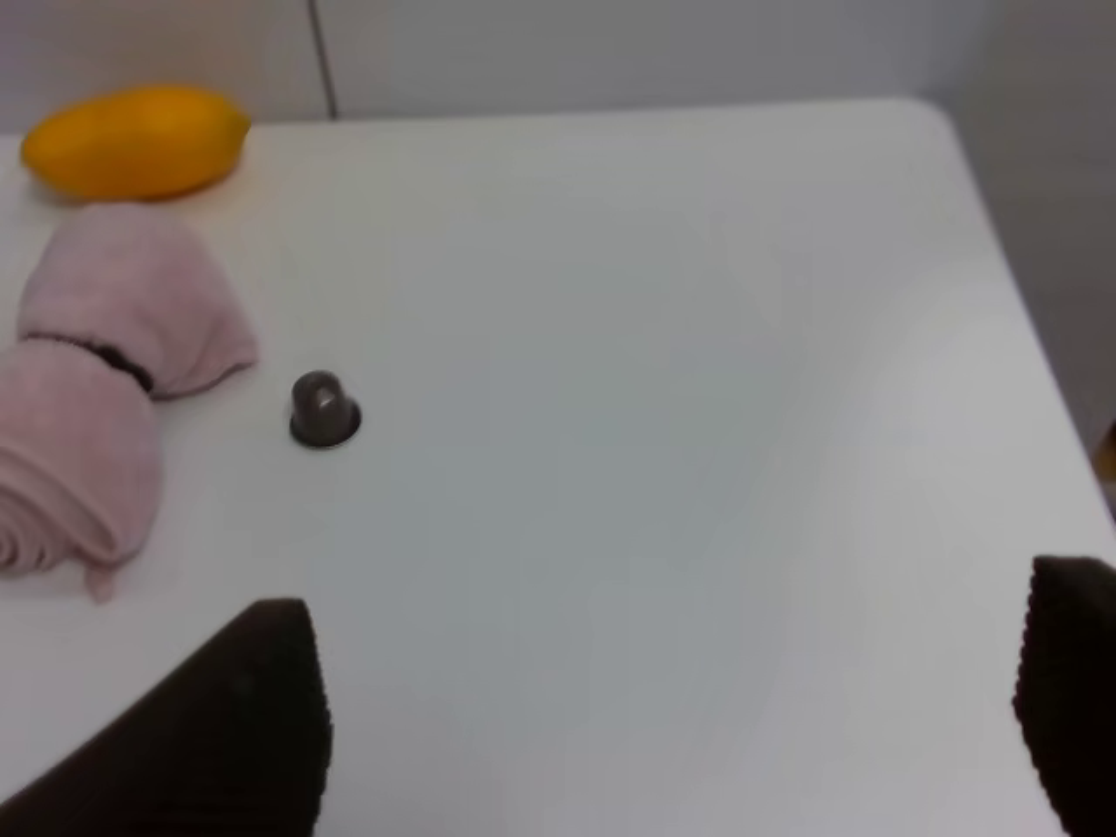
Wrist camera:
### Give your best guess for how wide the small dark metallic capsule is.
2.3 centimetres.

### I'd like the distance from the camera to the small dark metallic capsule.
37.2 centimetres.

